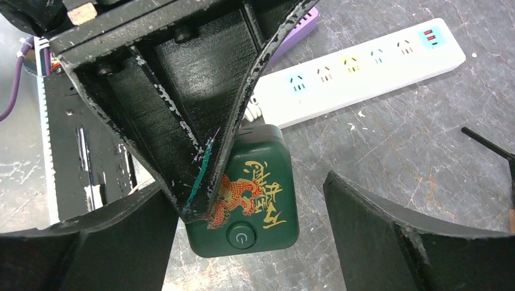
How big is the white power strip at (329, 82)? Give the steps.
Actual span ≈ 30.0 cm
Opposite edges: (259, 106), (455, 40)
Span in pixels = √((455 − 259)² + (106 − 40)²) = 207 px
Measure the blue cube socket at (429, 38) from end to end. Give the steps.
Actual span ≈ 3.1 cm
Opposite edges: (422, 42), (441, 33)
Span in pixels = √((441 − 422)² + (42 − 33)²) = 21 px
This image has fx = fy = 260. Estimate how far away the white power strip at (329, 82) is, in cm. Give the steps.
Depth = focal length × actual span ÷ span in pixels = 260 × 30.0 ÷ 207 = 37.7 cm
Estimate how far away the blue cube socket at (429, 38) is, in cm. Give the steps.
Depth = focal length × actual span ÷ span in pixels = 260 × 3.1 ÷ 21 = 38.4 cm
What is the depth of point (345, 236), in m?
0.11
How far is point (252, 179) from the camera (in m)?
0.12
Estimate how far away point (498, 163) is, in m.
0.36
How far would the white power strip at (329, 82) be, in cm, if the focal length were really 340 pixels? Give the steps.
Depth = focal length × actual span ÷ span in pixels = 340 × 30.0 ÷ 207 = 49.3 cm
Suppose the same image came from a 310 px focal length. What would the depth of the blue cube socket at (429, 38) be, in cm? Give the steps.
Depth = focal length × actual span ÷ span in pixels = 310 × 3.1 ÷ 21 = 45.8 cm
